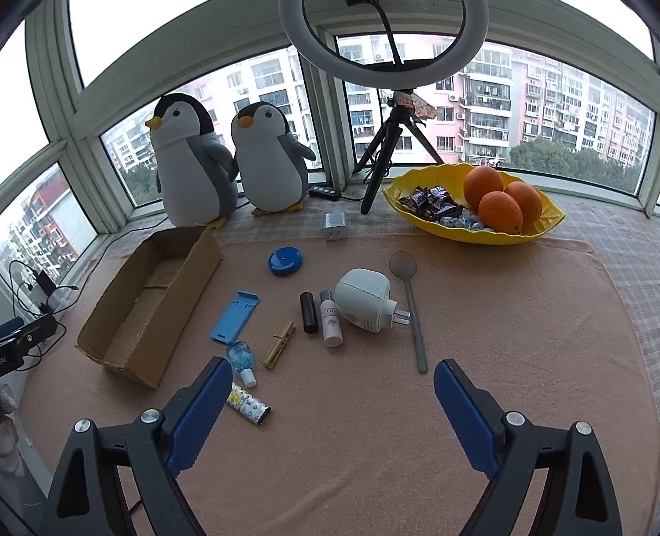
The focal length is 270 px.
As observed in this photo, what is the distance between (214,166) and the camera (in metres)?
0.472

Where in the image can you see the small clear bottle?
(242,360)

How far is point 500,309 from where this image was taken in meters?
0.275

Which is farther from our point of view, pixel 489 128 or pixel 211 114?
pixel 211 114

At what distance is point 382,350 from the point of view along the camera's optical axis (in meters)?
0.271

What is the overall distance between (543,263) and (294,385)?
1.240ft

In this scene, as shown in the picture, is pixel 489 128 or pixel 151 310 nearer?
pixel 151 310

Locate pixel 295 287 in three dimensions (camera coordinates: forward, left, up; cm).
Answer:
(35.9, 4.6, -2.5)

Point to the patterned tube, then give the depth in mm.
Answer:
(246, 406), 236 mm

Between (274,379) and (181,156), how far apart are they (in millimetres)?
432

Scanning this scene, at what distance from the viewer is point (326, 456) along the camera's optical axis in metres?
0.200

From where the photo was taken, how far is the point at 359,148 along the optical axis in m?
0.515

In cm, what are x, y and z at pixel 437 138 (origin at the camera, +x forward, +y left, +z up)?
(48.7, -22.0, 27.1)

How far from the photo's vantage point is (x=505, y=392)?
20.6 cm

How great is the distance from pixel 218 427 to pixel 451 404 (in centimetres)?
24.7

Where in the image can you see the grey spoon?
(412, 307)

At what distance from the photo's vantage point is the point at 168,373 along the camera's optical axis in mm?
286

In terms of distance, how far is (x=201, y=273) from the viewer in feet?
1.235

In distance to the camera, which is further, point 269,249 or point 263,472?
point 269,249

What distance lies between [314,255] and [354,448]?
26.8 cm
